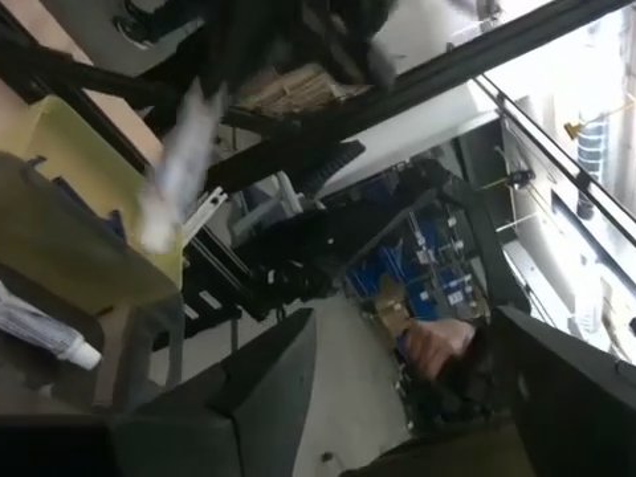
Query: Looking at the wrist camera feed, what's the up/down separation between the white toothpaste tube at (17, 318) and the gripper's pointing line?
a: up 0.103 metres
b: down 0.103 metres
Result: b: down 0.103 metres
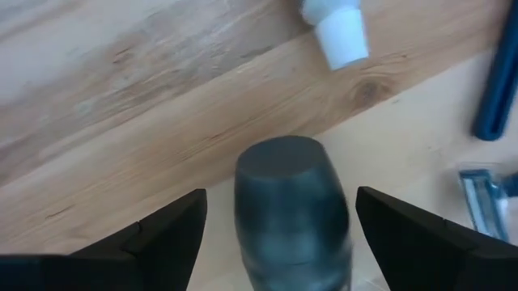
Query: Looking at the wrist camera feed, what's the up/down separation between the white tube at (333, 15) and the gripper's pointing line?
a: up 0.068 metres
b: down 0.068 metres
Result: a: up 0.068 metres
